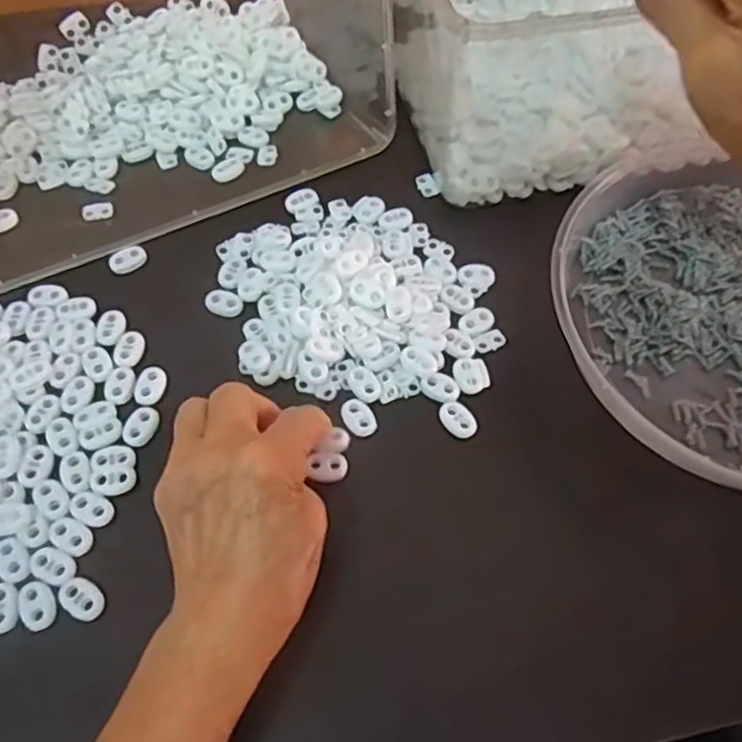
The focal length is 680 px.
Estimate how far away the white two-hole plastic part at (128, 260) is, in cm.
41.5
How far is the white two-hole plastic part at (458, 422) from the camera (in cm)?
37.0
